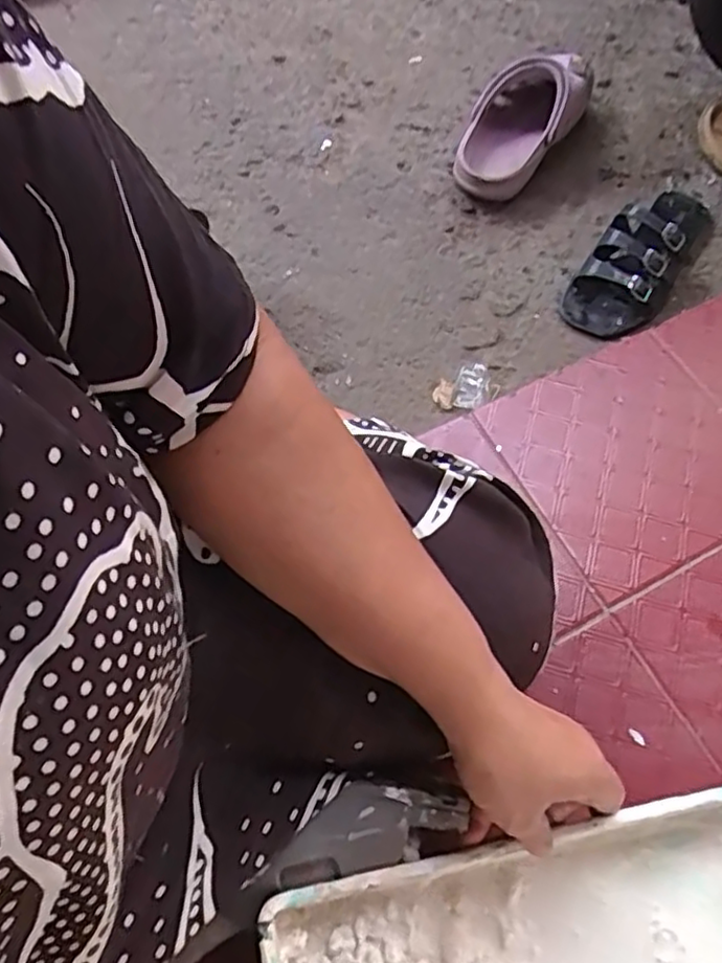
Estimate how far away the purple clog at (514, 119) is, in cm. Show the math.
Opposite edges: (574, 54), (461, 190)
True size: about 19.5 cm
Size in pixels = sqrt((574 - 461)^2 + (190 - 54)^2) = 177 px
Focal length: about 700 px
Distance from the camera = focal length * true size / size in pixels = 700 * 19.5 / 177 = 77.1 cm
